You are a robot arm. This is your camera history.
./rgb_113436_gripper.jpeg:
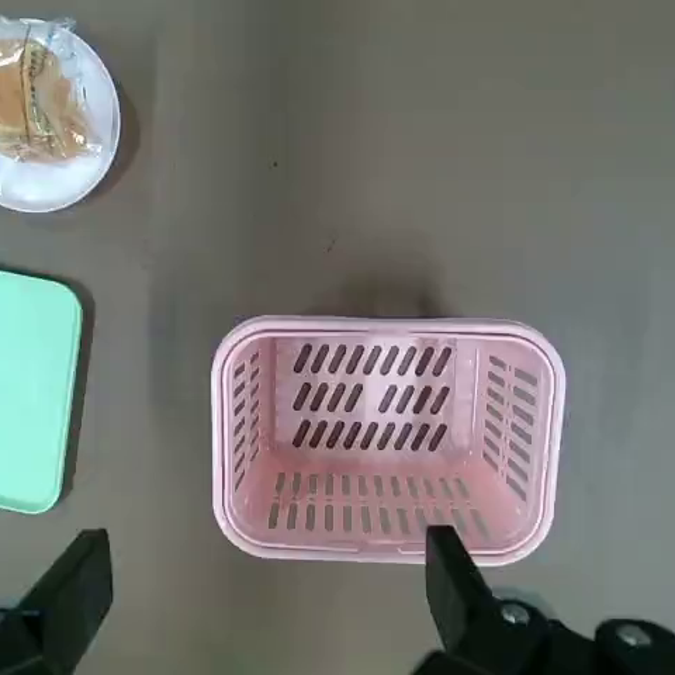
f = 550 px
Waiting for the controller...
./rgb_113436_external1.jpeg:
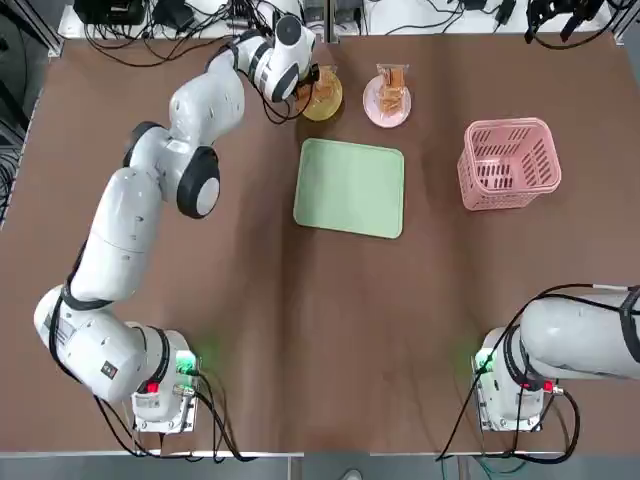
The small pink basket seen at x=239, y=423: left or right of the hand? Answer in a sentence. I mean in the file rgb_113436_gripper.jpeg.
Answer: For the small pink basket seen at x=239, y=423, it's left.
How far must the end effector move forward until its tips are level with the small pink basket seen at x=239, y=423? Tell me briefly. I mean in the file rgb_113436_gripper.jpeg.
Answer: Roughly 32.1 centimetres.
